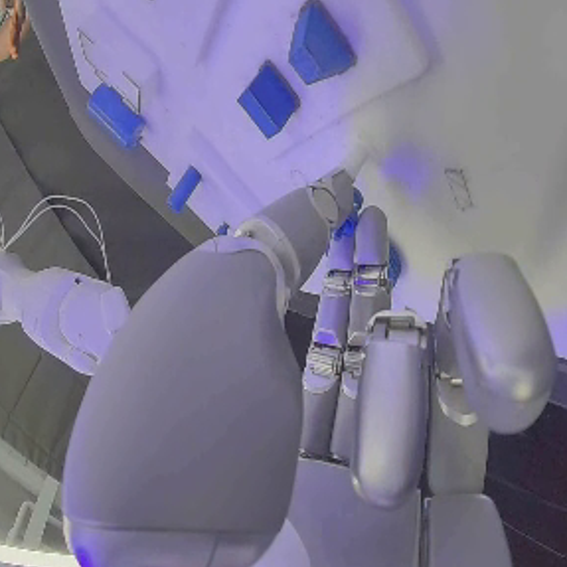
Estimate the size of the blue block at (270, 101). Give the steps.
True span ≈ 2.0 cm
Endpoints: (253, 79), (286, 121)
Apparent span = √((286 − 253)² + (121 − 79)²) = 53 px
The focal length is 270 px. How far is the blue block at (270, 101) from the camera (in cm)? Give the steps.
Distance from the camera = focal length × true span ÷ apparent span = 270 × 2.0 ÷ 53 = 10.2 cm
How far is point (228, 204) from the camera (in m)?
0.255
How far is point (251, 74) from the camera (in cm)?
11.6
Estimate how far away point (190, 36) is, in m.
0.110
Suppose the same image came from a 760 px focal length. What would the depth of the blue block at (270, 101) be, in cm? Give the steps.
Distance from the camera = focal length × true span ÷ apparent span = 760 × 2.0 ÷ 53 = 28.7 cm
